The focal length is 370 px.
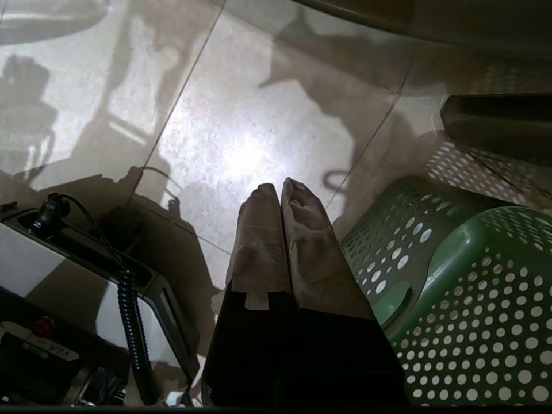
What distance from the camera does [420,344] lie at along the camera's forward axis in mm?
708

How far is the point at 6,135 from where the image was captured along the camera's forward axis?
66.7 cm

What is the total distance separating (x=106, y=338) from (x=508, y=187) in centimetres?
74.6

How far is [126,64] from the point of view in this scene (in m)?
0.64

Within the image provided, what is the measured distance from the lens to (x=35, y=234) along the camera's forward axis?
1.556ft

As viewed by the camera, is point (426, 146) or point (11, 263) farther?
point (426, 146)

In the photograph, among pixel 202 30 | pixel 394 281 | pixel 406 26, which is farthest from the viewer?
pixel 202 30

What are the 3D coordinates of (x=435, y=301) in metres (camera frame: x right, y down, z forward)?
(0.311, 0.184, 0.744)

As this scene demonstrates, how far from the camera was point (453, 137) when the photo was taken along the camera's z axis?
26.64 inches

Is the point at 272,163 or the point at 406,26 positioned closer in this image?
the point at 406,26

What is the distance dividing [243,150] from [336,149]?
0.17m

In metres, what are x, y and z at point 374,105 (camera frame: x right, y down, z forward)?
(0.173, -0.181, 0.673)

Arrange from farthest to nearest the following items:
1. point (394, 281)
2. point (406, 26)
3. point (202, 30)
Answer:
point (202, 30) > point (394, 281) > point (406, 26)

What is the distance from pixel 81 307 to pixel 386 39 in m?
0.49

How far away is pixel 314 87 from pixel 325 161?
0.13 metres

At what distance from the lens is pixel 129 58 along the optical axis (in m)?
0.64

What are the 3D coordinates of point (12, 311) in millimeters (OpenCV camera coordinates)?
(-371, 147, 488)

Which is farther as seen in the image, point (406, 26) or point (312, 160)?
point (312, 160)

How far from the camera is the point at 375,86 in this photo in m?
0.66

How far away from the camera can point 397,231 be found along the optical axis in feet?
1.77

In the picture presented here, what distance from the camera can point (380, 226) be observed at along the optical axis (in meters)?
0.61

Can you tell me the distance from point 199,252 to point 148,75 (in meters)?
0.35

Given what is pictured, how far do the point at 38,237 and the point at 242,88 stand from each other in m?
0.41
